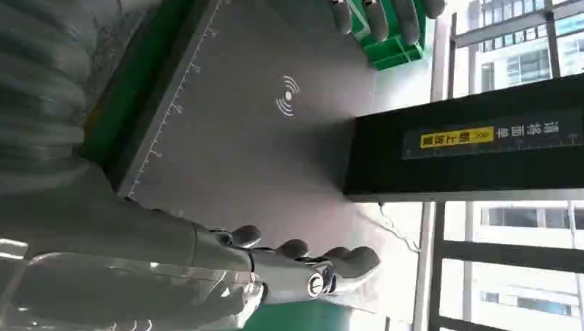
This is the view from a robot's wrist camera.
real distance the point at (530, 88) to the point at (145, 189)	0.46 metres.
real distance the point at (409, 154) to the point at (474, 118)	0.10 metres.
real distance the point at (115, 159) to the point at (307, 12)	0.35 metres.
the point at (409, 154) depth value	0.47 metres.
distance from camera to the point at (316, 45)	0.49 metres.
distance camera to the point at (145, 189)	0.26 metres.
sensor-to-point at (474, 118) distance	0.43 metres.
